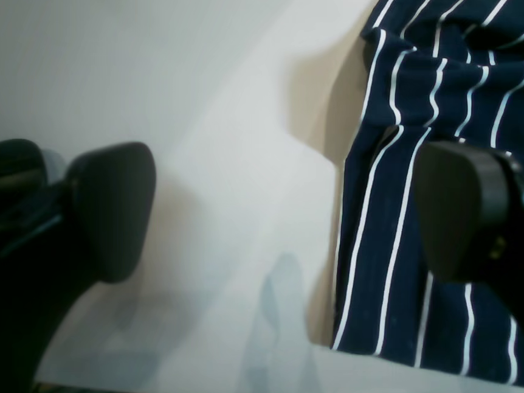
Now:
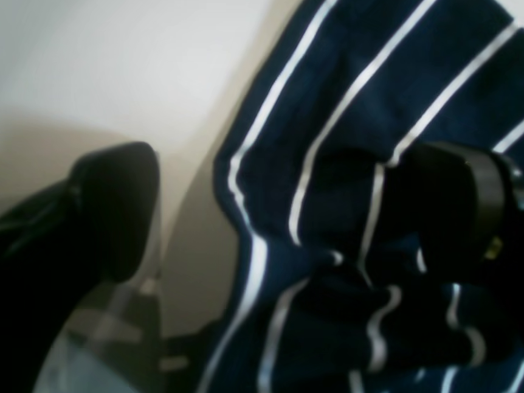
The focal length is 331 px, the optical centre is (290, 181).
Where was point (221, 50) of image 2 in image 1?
[358, 1]
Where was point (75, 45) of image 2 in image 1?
[301, 10]
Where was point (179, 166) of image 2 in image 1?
[345, 46]
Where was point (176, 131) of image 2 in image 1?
[343, 33]
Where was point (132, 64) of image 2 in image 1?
[323, 13]
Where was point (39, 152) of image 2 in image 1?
[289, 49]
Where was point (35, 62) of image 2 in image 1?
[287, 18]
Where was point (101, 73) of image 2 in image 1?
[311, 18]
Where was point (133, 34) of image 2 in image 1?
[322, 3]
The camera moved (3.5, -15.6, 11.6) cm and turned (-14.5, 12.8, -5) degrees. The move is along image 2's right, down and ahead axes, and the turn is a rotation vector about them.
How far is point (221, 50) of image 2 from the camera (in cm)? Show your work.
In image 1: (358, 1)
Lens distortion: small
Without the rotation = (358, 1) rotated by (14.5, -12.8, 5) degrees = (310, -115)
Parallax in y = -115 − 50 = -165 px
Pixels from centre = -115 − 181 = -296 px
Depth = (focal length × move down − pixels from centre × move ahead) ÷ parallax = (331 × (-15.6) − (-296) × 11.6) ÷ (-165) = (-5163.6 − (-3433.6)) ÷ (-165) = -1730 ÷ (-165) = 10.5 cm
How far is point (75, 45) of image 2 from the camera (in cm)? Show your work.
In image 1: (301, 10)
Lens distortion: small
Without the rotation = (301, 10) rotated by (14.5, -12.8, 5) degrees = (243, -120)
Parallax in x = 243 − 75 = 168 px
Pixels from centre = 243 − 290 = -47 px
Depth = (focal length × move right − pixels from centre × move ahead) ÷ parallax = (331 × 3.5 − (-47) × 11.6) ÷ 168 = (1158.5 − (-545.2)) ÷ 168 = 1703.7 ÷ 168 = 10.1 cm
